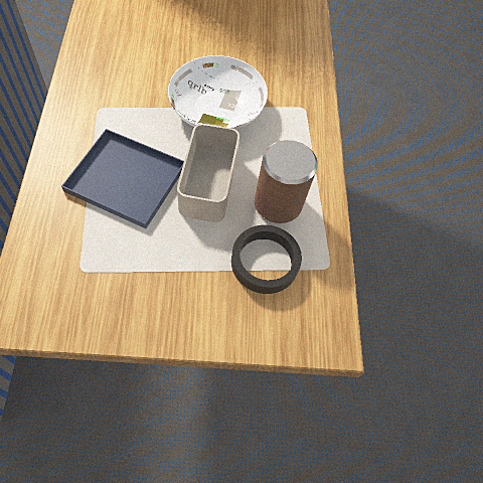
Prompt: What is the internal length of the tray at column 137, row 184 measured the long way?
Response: 0.143 meters

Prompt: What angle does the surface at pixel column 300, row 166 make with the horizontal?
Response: 0°

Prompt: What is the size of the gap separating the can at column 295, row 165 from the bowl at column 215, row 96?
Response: 0.095 meters

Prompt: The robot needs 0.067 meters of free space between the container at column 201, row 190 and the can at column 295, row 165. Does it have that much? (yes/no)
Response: No

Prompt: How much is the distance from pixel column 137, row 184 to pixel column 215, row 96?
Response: 0.225 meters

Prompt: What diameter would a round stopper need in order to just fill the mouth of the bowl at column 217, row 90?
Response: 0.161 meters

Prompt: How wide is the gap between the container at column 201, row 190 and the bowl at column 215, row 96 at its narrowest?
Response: 0.005 meters

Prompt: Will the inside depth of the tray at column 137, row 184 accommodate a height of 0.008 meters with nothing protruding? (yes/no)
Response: Yes

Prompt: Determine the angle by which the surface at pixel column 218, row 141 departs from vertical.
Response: 0°

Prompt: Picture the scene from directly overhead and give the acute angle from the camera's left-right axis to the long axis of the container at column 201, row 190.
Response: 81°

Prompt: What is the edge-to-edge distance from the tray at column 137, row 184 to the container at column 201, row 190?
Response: 0.005 meters

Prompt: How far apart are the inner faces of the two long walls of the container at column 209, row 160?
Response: 0.066 meters

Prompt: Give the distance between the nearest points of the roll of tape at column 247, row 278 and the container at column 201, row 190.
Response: 0.044 meters

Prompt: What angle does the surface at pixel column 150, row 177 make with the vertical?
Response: 90°

